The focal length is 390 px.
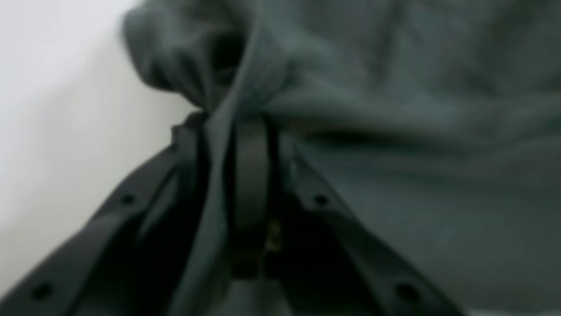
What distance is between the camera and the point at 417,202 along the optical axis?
0.493 feet

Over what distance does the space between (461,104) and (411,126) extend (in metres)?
0.021

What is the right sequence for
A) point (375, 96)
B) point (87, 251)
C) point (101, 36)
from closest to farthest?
point (87, 251) → point (375, 96) → point (101, 36)

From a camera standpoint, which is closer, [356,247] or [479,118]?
[356,247]

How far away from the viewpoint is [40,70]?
207 mm

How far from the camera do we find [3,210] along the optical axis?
21.3 centimetres

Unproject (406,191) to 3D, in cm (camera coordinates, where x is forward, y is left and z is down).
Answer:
(15.0, -4.5, 1.2)

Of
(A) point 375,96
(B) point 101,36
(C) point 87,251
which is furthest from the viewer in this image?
(B) point 101,36

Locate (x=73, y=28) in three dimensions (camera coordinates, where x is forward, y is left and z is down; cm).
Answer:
(20.3, 11.3, -7.1)

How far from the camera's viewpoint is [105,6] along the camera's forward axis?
0.199m

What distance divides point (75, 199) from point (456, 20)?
0.641 ft

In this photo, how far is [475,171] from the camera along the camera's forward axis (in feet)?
0.488

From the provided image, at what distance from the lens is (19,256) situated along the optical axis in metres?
0.210

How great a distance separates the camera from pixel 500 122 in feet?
0.479

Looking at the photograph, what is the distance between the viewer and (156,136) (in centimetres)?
19.3

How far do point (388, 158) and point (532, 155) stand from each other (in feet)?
0.156

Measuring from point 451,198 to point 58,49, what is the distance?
20.5 cm

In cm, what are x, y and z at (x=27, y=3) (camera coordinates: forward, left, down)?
(20.8, 14.4, -8.8)

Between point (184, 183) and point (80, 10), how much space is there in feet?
0.532

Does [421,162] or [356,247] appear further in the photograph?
[421,162]

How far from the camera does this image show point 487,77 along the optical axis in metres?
0.150

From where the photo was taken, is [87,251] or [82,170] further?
[82,170]
